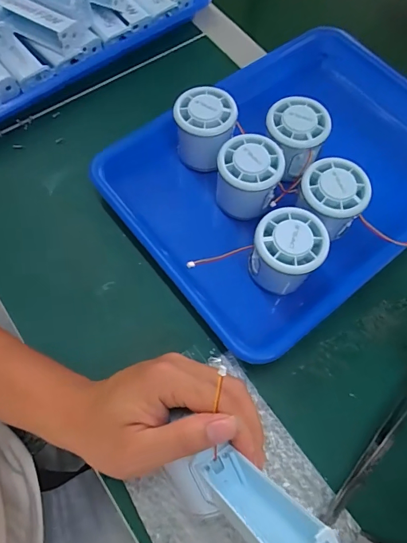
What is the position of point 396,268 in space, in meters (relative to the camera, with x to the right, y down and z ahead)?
(0.180, -0.003, 0.378)

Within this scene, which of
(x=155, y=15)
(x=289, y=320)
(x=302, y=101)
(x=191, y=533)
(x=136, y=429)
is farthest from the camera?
(x=155, y=15)

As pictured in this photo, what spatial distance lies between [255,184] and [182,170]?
0.334 feet

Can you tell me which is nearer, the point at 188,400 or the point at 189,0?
the point at 188,400

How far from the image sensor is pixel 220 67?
1.709ft

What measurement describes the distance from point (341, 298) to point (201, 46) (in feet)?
1.191

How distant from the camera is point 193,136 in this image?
37.3 cm

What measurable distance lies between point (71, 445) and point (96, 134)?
32.8cm

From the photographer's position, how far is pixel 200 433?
0.234 metres

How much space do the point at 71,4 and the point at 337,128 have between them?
34.0 centimetres

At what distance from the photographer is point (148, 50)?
1.563 feet

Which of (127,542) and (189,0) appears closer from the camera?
(127,542)

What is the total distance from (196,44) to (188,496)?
489 millimetres

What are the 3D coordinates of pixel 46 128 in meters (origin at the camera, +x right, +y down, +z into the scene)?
(-0.170, -0.154, 0.438)

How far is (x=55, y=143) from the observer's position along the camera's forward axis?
430 millimetres

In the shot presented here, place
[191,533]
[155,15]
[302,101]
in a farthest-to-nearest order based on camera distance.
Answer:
[155,15], [302,101], [191,533]

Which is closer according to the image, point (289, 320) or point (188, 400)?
point (188, 400)

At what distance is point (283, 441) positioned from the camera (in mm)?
309

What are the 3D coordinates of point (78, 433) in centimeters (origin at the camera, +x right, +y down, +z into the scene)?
(-8.0, 10.4, 26.1)

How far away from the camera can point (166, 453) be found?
0.233 metres

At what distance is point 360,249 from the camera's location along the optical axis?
0.365m

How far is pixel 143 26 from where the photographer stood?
0.470m
